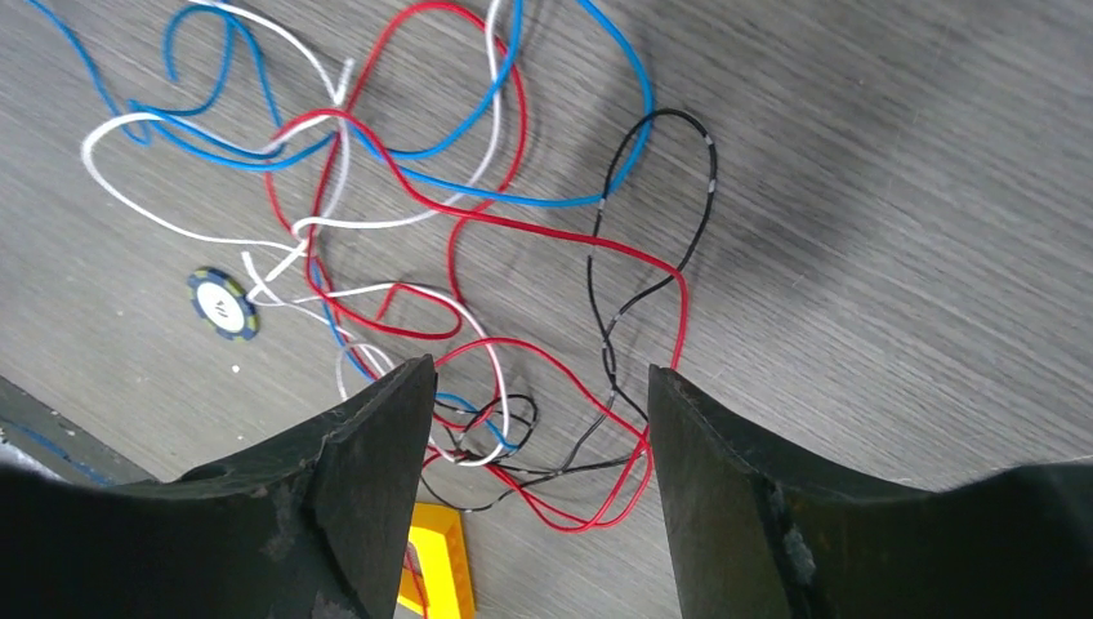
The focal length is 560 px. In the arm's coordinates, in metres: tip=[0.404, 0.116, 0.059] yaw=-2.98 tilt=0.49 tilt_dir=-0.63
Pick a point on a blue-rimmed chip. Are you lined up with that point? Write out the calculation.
Blue-rimmed chip: at (218, 295)
Spot straight below the gripper: (590, 294)
Error right in the picture ≈ -0.181 m
Error up in the picture ≈ -0.038 m
Picture right, in the arm's axes = (cos(yaw), sin(yaw)) = (cos(-2.98), sin(-2.98)) = (-0.987, -0.161)
Picture up, in the arm's axes = (-sin(yaw), cos(yaw)) = (0.161, -0.987)
Move = error right · picture right + error up · picture up = -0.181 · (-0.987, -0.161) + (-0.038) · (0.161, -0.987) = (0.173, 0.067) m
Goal = tip + move = (0.404, 0.116) + (0.173, 0.067) = (0.577, 0.183) m
Distance to move = √(0.173² + 0.067²) = 0.186 m
Lined up (within 0.02 m)? 0.186 ≥ 0.02, so no
